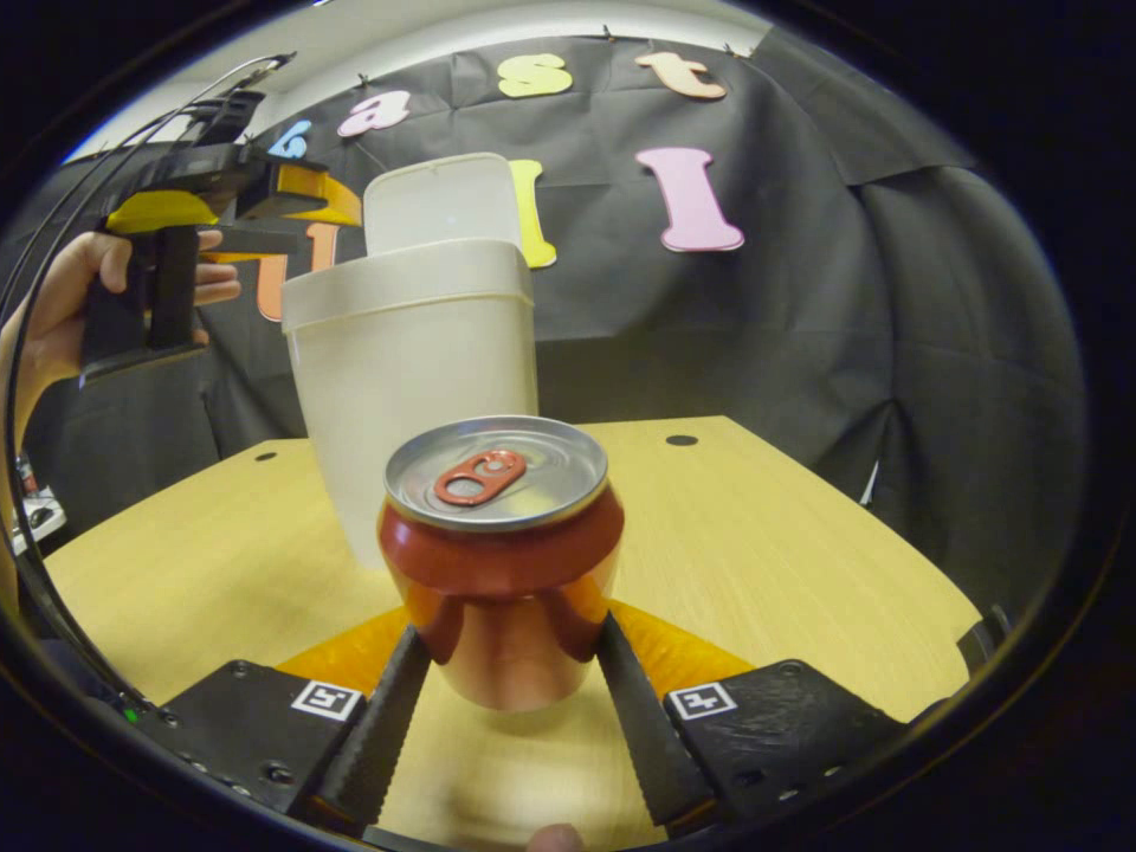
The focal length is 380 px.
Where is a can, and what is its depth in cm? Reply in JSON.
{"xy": [501, 522], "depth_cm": 7.5}
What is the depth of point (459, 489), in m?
0.086
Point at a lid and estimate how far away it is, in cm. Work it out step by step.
Position in the image: (491, 475)
Edges: (385, 482), (606, 465)
Apparent size = √((606 - 385)² + (482 - 465)²) = 222 px
True size ≈ 5.4 cm
Depth = focal length × true size / apparent size = 380 × 5.4 / 222 = 9.2 cm
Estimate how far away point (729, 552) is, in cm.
29.0
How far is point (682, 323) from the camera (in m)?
0.630
